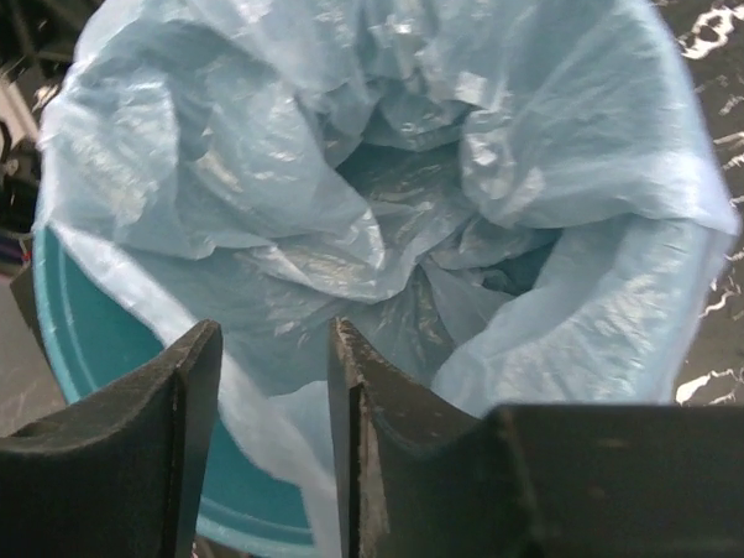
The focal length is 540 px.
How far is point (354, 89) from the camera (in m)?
0.256
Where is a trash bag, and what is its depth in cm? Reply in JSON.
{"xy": [466, 140], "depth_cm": 23.7}
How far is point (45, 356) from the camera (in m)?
0.577
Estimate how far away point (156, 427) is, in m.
0.084
